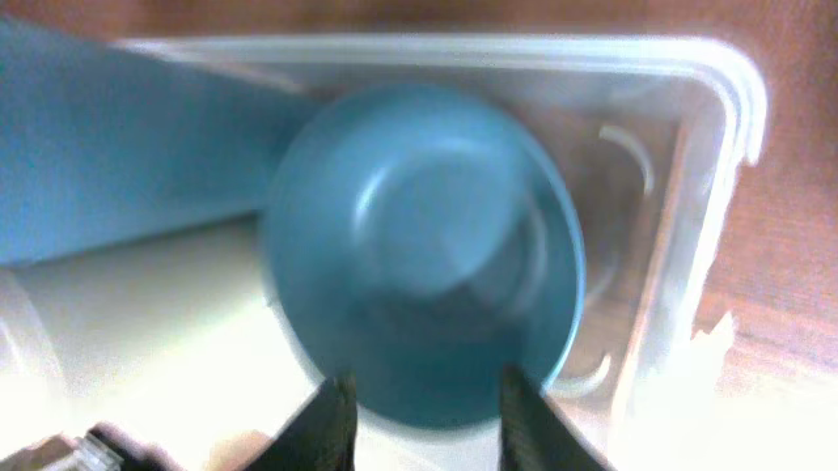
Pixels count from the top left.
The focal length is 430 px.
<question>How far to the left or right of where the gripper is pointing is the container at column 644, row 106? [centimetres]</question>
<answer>Right 11 cm</answer>
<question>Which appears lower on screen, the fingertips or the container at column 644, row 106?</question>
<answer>The fingertips</answer>
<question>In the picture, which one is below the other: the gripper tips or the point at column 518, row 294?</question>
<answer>The gripper tips</answer>
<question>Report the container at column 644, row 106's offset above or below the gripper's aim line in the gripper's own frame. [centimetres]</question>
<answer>Up 4 cm</answer>
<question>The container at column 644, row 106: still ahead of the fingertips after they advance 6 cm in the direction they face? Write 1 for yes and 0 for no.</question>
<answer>1</answer>
